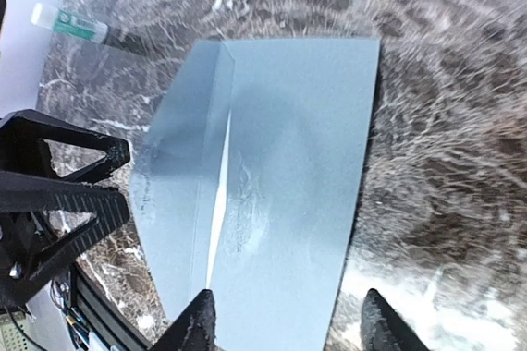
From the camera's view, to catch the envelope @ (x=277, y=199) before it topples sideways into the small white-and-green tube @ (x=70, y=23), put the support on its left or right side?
left
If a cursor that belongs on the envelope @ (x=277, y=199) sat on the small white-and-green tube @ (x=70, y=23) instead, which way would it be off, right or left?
left
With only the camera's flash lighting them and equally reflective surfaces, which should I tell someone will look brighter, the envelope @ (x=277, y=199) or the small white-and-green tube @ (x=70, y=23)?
the envelope
